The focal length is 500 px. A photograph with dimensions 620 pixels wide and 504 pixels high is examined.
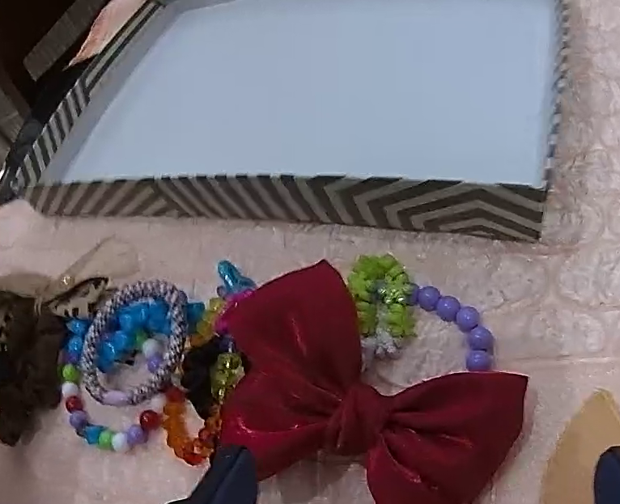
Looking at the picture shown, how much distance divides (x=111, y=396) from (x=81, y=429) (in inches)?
1.16

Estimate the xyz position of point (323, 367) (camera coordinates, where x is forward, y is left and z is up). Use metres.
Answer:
(0.166, -0.004, -0.039)

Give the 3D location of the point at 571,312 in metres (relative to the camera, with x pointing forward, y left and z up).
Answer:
(0.167, -0.097, -0.021)

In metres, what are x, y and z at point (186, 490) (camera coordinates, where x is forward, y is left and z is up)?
(0.183, 0.054, -0.094)

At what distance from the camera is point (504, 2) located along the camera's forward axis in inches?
10.89

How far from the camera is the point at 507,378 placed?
152 mm

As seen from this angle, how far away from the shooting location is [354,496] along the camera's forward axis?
160 millimetres

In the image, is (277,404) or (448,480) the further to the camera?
(277,404)

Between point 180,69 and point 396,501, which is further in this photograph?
point 180,69

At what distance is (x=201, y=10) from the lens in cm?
39.6

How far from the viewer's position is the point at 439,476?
141 millimetres

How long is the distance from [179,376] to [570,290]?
6.40 inches

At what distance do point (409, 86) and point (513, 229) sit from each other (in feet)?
0.38

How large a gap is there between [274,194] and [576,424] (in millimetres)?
150

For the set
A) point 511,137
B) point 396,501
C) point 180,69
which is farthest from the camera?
point 180,69

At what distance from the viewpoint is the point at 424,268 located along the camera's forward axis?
0.20 m

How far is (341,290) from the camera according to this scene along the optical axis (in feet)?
0.57

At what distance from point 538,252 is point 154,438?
0.18m

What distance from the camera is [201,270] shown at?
23.8 cm

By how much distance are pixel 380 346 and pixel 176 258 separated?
0.395 feet

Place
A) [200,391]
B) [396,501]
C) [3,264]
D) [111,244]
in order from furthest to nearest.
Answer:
[3,264] → [111,244] → [200,391] → [396,501]

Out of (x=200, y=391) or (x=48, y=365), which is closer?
(x=200, y=391)

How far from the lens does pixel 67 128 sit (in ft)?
1.09
